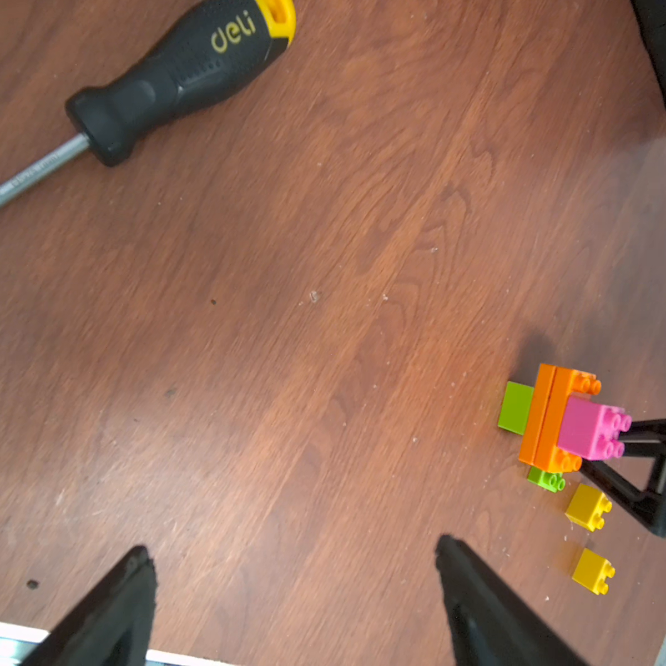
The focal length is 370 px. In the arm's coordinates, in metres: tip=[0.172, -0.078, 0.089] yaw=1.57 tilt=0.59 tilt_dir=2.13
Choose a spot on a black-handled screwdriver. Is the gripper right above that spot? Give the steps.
Black-handled screwdriver: at (122, 126)
Going straight down, the gripper lands at: (208, 427)
Gap right in the picture ~ -0.028 m
Gap up in the picture ~ 0.109 m
Picture right, in the arm's axes = (cos(yaw), sin(yaw)) = (cos(1.57), sin(1.57)) = (0.001, 1.000)
Picture up, in the arm's axes = (-sin(yaw), cos(yaw)) = (-1.000, 0.001)
Move = gap right * picture right + gap up * picture up = -0.028 * (0.001, 1.000) + 0.109 * (-1.000, 0.001) = (-0.109, -0.028) m
Goal = tip + move = (0.172, -0.078) + (-0.109, -0.028) = (0.063, -0.106) m
Length of the move = sqrt((-0.109)**2 + (-0.028)**2) = 0.113 m
Lined up (within 0.02 m)? 0.113 >= 0.02, so no
